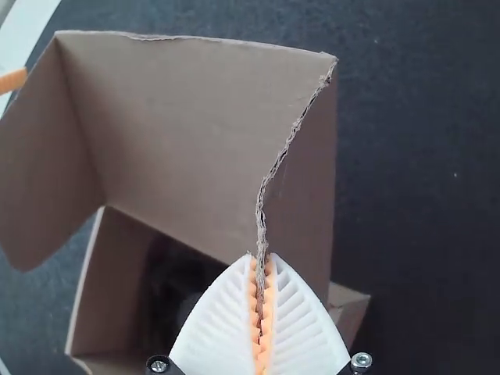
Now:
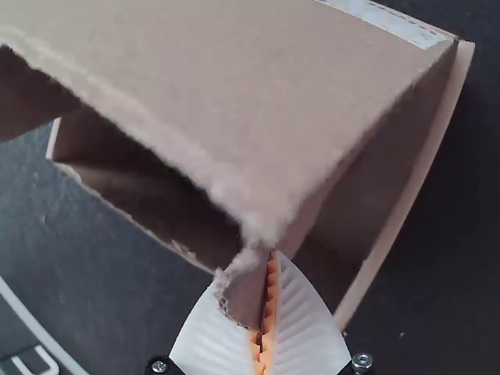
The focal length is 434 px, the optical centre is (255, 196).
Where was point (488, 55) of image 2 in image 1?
[399, 282]
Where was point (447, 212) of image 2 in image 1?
out of view
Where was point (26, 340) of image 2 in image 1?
out of view
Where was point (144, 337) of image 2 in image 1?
out of view
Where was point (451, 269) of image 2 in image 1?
out of view
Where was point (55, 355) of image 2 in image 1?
out of view
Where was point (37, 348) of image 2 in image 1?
out of view
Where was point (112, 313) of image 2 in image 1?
out of view
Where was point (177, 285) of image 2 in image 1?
out of view
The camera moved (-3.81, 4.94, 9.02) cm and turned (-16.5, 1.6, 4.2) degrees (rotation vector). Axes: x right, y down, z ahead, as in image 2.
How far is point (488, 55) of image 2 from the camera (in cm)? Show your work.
In image 1: (399, 282)
Lens distortion: too large to triangulate
Depth by eye ≈ 19.4 cm
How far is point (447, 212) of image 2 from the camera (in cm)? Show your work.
In image 1: out of view, so can't triangulate
Depth by eye ≈ 21.5 cm
